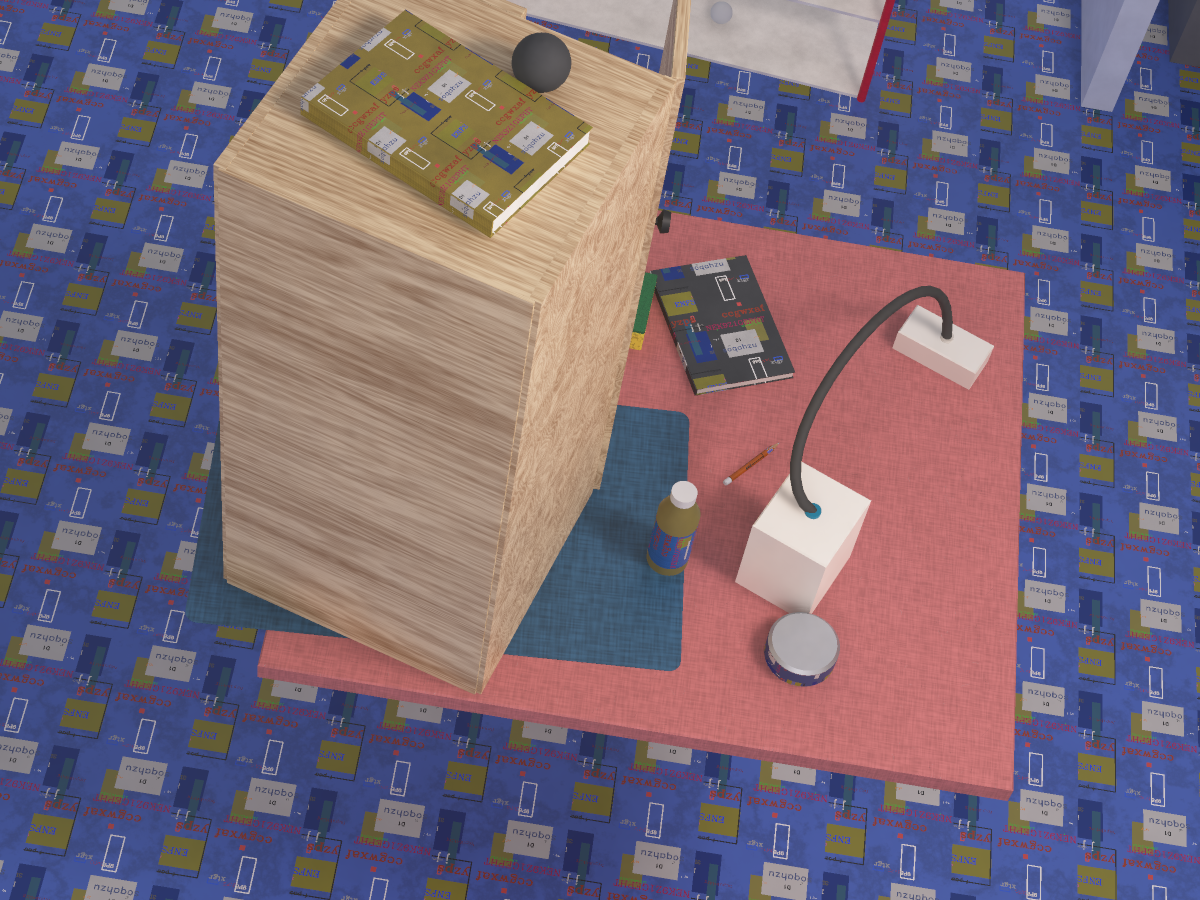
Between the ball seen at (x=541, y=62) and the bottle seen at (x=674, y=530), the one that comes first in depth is the ball.
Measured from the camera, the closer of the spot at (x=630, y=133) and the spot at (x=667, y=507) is the spot at (x=630, y=133).
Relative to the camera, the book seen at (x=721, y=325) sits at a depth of 304 centimetres.
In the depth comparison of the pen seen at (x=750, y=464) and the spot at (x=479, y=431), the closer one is the spot at (x=479, y=431).
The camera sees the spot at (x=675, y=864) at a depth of 355 centimetres.
